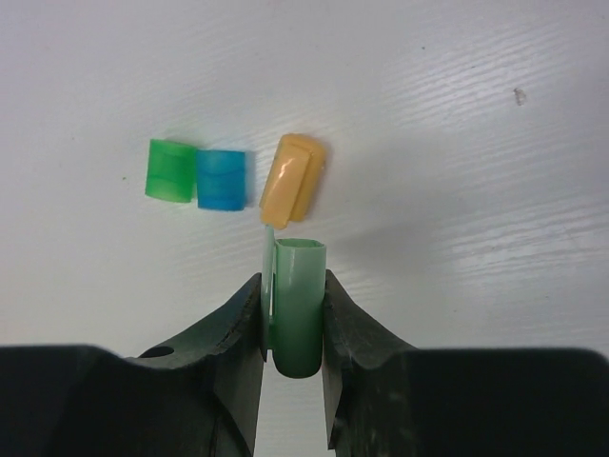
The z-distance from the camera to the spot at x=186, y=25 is 191mm.
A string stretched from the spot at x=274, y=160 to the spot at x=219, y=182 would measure 33mm.
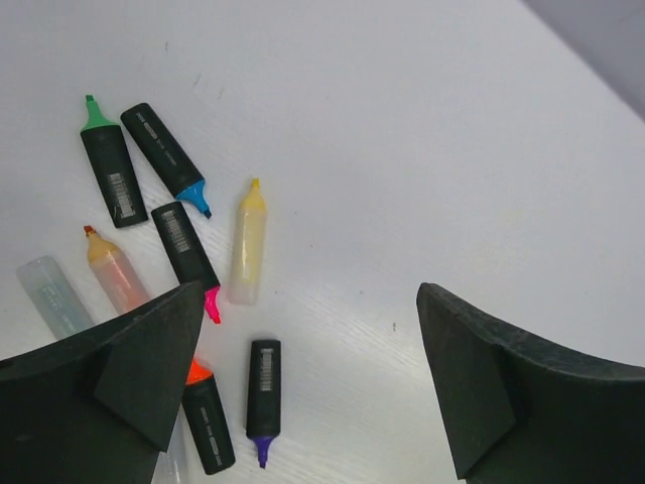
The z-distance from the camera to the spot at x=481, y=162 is 389mm.
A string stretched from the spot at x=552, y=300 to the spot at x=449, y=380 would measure 356mm.
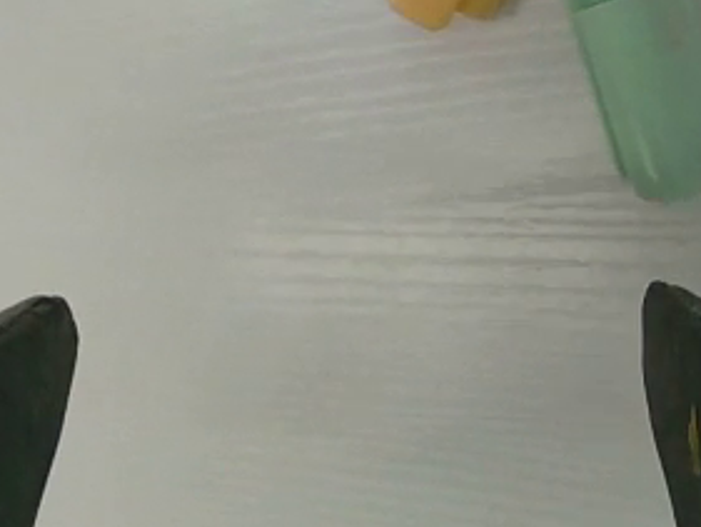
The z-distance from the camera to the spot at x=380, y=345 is 241mm.
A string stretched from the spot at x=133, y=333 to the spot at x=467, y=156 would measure 116mm.
